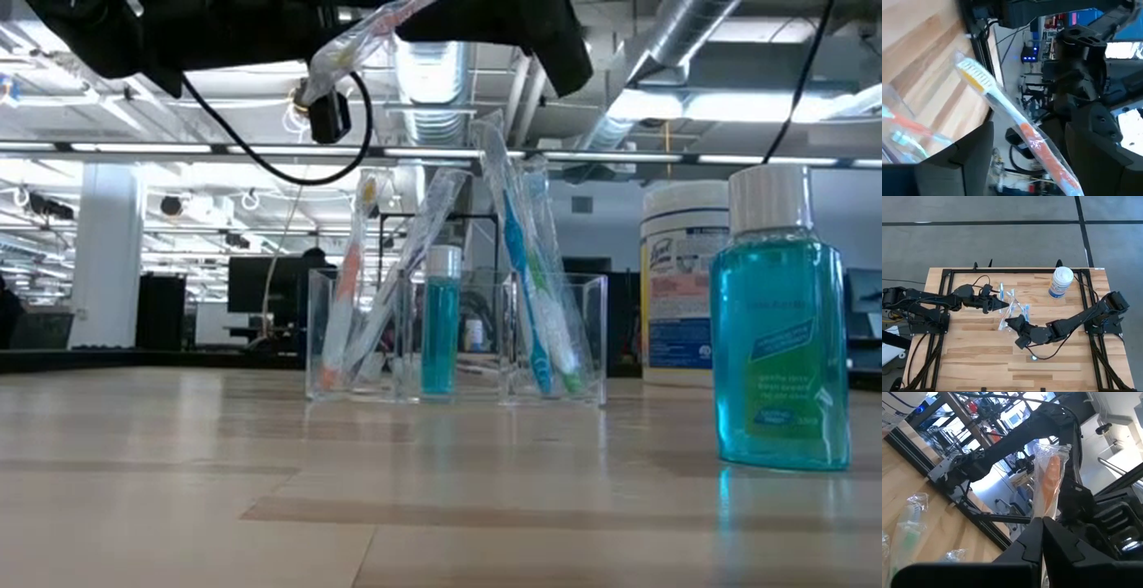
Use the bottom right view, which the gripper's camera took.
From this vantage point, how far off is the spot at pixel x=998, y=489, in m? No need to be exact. 3.8 meters.
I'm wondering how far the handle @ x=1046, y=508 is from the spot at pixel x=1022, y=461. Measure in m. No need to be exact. 1.8 meters.
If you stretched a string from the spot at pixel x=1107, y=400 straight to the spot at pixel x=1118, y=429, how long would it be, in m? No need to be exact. 0.7 meters.
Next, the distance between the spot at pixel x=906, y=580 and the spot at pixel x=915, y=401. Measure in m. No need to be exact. 0.4 meters.
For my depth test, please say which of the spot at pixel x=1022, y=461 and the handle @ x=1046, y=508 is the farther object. The spot at pixel x=1022, y=461.
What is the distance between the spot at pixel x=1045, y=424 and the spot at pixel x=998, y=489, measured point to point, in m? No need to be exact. 3.4 meters.
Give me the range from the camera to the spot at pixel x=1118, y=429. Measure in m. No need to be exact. 4.1 meters.
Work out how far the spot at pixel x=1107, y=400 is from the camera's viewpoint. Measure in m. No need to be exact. 4.0 meters.
